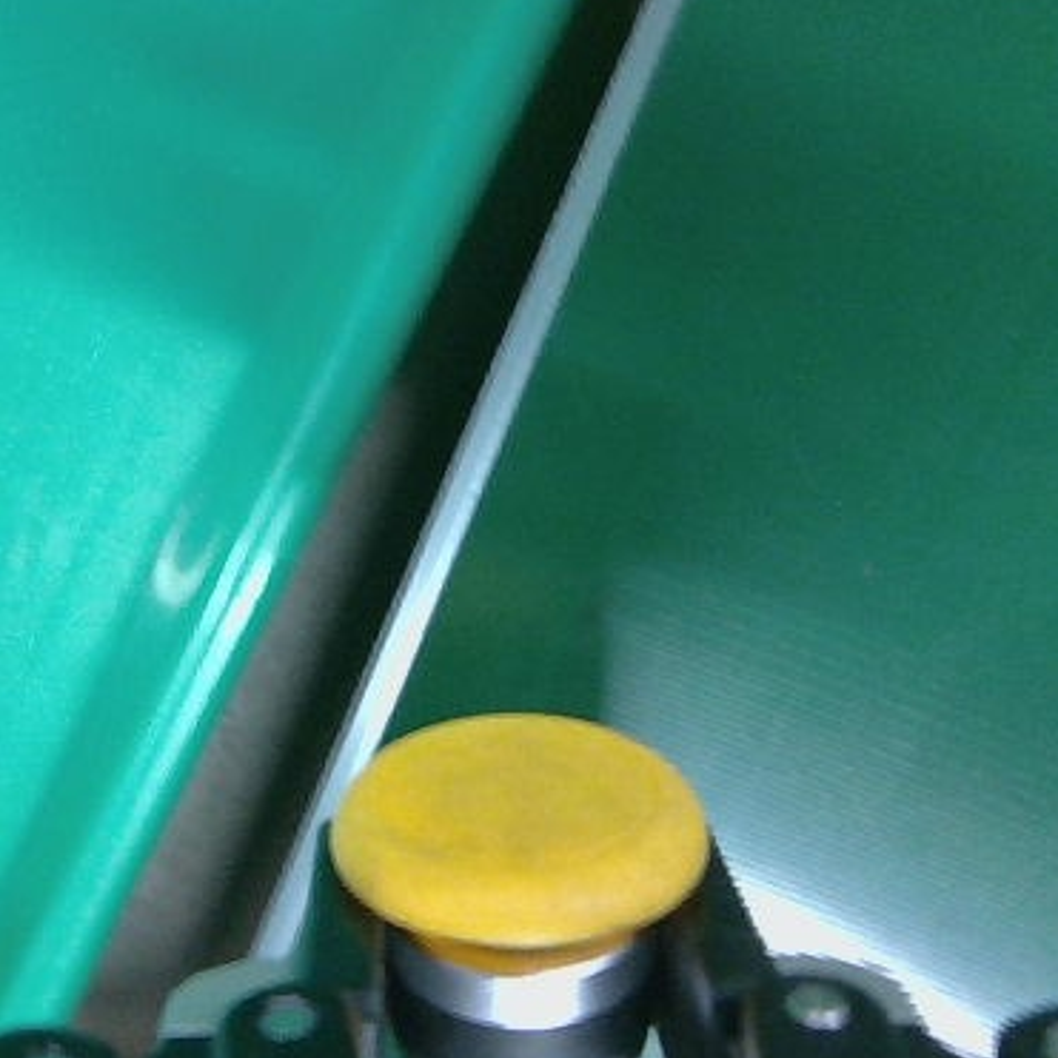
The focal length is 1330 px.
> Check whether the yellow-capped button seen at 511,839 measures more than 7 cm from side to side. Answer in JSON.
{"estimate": false}
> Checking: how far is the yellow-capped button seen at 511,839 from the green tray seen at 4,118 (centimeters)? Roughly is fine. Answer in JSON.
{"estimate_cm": 15}
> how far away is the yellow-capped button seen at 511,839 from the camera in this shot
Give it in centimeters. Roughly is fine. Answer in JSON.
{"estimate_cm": 14}
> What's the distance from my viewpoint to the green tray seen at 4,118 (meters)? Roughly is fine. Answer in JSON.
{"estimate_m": 0.22}
